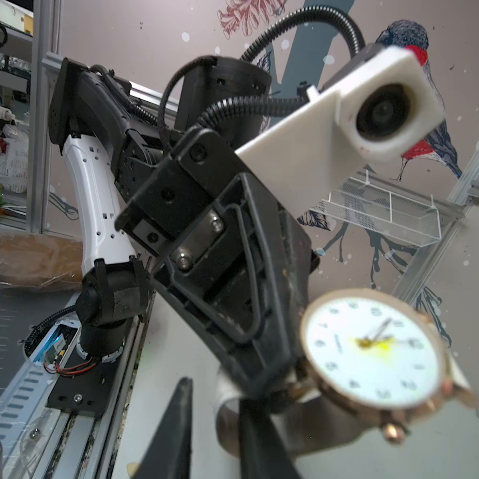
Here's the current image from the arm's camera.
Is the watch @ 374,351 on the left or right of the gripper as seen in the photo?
right
